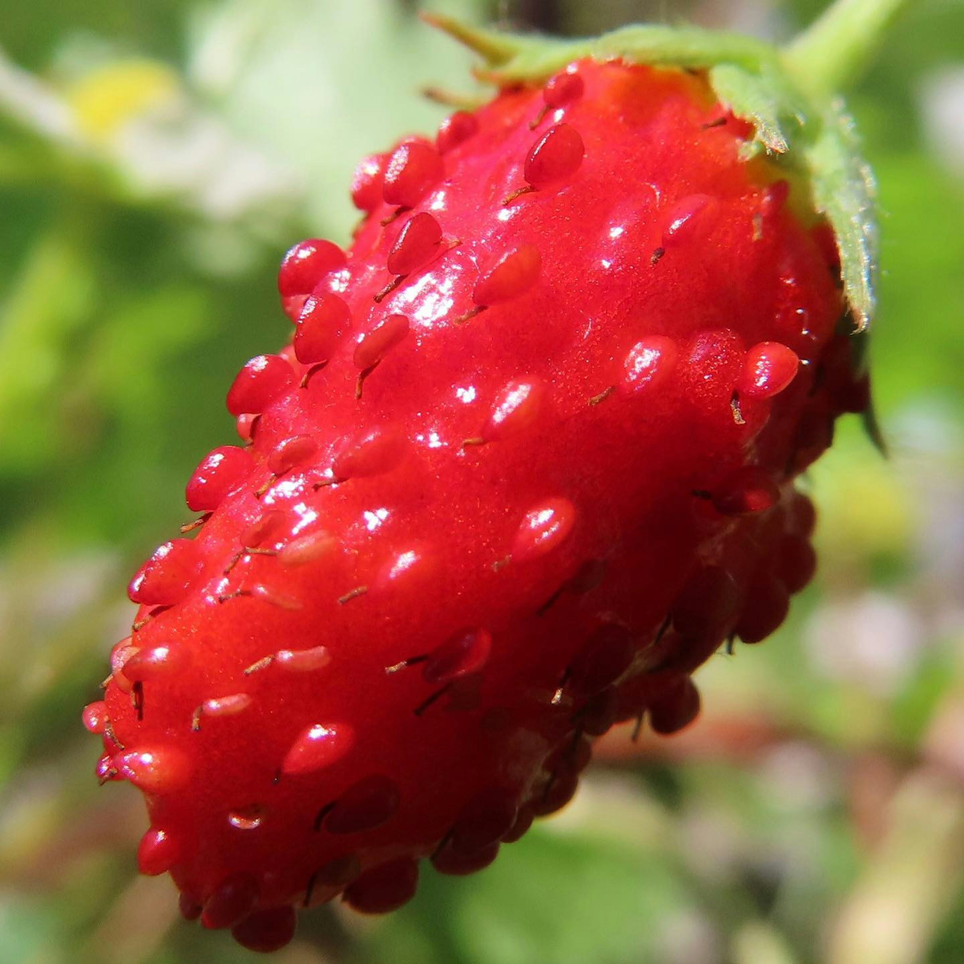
> To grasp the strawberry seen at [490, 488], what opening width is needed?
0.8 centimeters
> If you measured the strawberry seen at [490, 488] with a tape, what would you get along its longest side?
1.4 centimeters
> Along the viewing direction, how far away is the seed on strawberry seen at [320, 327]?
[A] 5.8 centimeters [B] 2.8 centimeters [C] 1.4 centimeters
B
